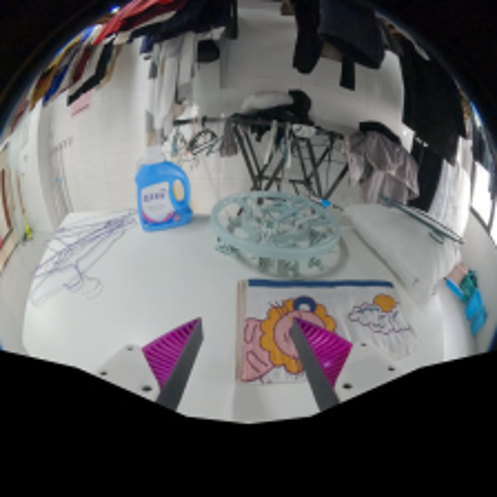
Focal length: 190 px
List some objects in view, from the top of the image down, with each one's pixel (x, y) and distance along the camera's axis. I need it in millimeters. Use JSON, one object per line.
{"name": "gray shirt", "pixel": [380, 165], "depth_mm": 791}
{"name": "black folding rack", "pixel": [258, 174], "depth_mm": 1445}
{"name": "blue detergent bottle", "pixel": [158, 209], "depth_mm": 471}
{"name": "cartoon print zipper bag", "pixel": [353, 311], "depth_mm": 305}

